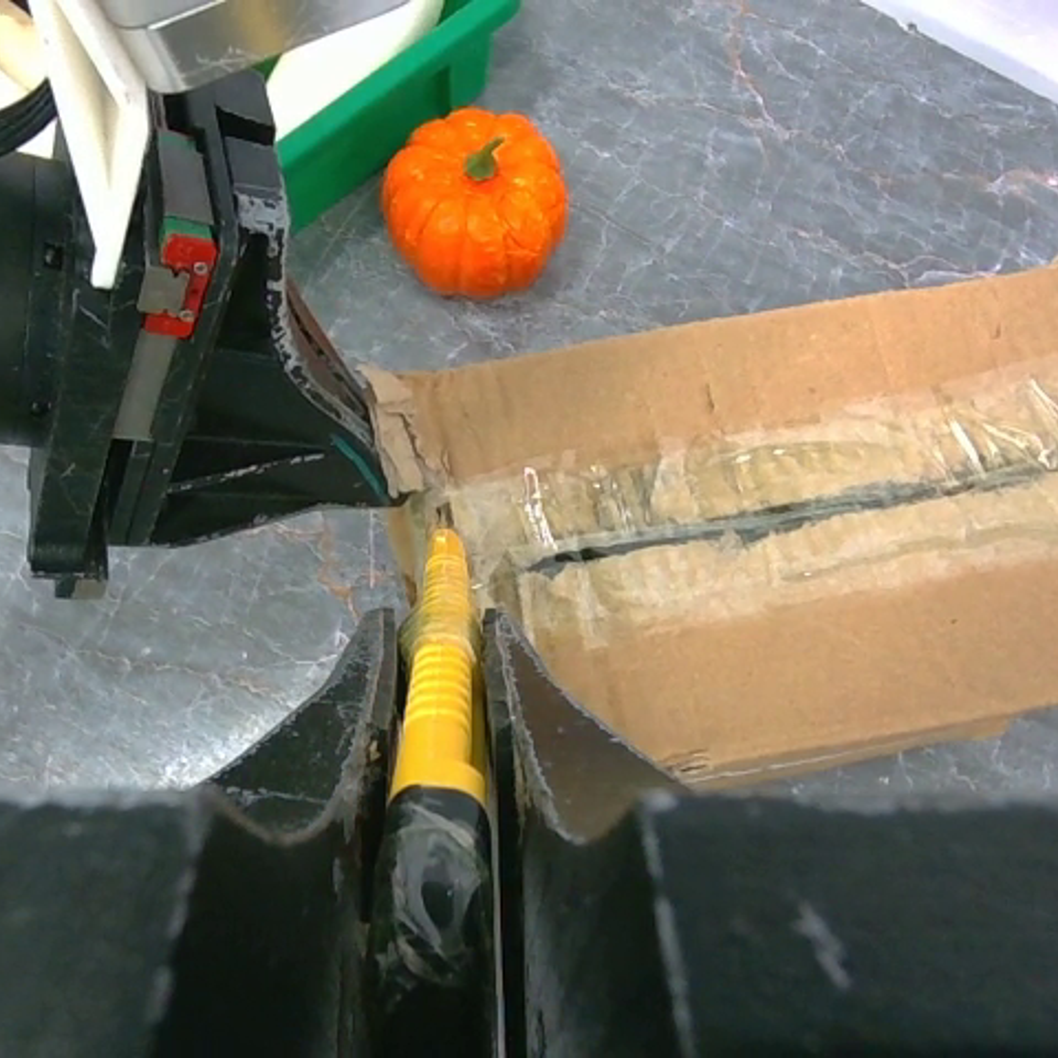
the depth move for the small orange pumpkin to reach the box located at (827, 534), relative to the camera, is closer
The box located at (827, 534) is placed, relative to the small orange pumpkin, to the right in this shot.
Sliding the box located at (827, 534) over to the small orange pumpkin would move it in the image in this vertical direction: up.
